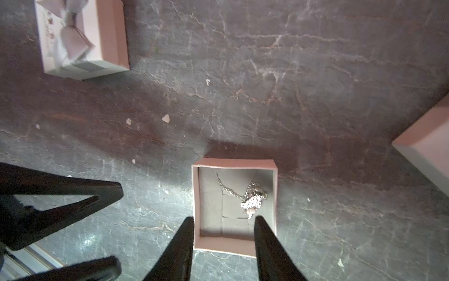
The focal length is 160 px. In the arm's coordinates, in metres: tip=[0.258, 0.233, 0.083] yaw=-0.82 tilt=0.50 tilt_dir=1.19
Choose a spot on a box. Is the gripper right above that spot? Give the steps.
Box: pixel (225, 245)
Spot straight below the gripper: (235, 193)
Error right in the image ≈ -0.008 m
Error up in the image ≈ -0.044 m
Image right, in the arm's axes = (cos(yaw), sin(yaw)) = (cos(-0.82), sin(-0.82)) = (0.682, -0.731)
Image up, in the arm's axes = (-sin(yaw), cos(yaw)) = (0.731, 0.682)
Move = error right * image right + error up * image up = -0.008 * (0.682, -0.731) + (-0.044) * (0.731, 0.682) = (-0.038, -0.024) m
Target = tip + move = (0.258, 0.233) + (-0.038, -0.024) = (0.220, 0.209) m
Distance to move = sqrt((-0.038)^2 + (-0.024)^2) = 0.045 m
Lined up (within 0.02 m)? 0.045 >= 0.02, so no
